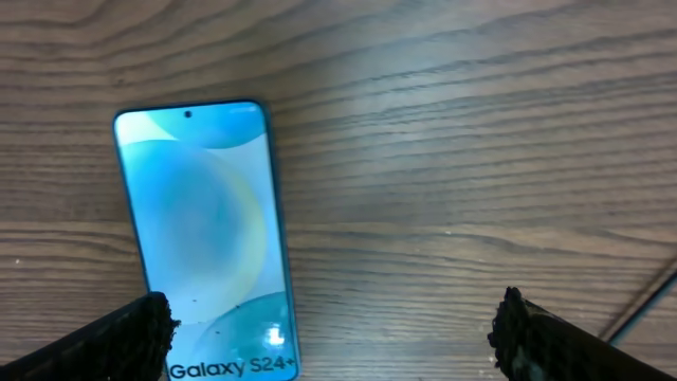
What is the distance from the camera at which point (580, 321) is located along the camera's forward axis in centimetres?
20.5

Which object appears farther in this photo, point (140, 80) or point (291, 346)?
point (291, 346)

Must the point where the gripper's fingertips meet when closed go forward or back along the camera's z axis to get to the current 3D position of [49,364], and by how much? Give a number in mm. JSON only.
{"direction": "back", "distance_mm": 37}

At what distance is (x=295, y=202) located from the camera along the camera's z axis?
0.183m

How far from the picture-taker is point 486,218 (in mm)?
189

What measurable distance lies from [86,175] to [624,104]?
0.929ft

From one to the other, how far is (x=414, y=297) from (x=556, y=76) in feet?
0.460

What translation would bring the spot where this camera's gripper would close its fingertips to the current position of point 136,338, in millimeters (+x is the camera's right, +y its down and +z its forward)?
(-47, 1, -15)

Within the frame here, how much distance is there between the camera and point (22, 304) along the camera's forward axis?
0.616ft

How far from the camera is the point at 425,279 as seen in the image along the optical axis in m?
0.195

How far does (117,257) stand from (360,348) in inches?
5.71

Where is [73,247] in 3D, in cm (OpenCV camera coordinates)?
(-14.3, 3.0, 18.2)

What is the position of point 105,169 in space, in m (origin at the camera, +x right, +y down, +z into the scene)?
(-0.120, -0.011, 0.175)

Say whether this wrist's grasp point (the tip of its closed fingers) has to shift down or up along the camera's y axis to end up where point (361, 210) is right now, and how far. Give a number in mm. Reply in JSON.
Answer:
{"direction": "up", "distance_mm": 24}

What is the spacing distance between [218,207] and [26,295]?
4.80 inches

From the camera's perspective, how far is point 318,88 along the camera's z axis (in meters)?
0.172

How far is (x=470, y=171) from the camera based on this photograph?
18.3 centimetres

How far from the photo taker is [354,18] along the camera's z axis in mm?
166

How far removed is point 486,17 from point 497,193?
0.090m

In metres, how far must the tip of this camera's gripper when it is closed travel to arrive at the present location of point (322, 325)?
0.112

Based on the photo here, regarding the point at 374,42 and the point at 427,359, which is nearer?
the point at 374,42

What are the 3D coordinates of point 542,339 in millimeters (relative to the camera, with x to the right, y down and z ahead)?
(46, 34, 77)

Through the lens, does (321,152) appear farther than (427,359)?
No

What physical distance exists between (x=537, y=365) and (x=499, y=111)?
0.434 feet

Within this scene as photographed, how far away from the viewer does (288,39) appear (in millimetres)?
167
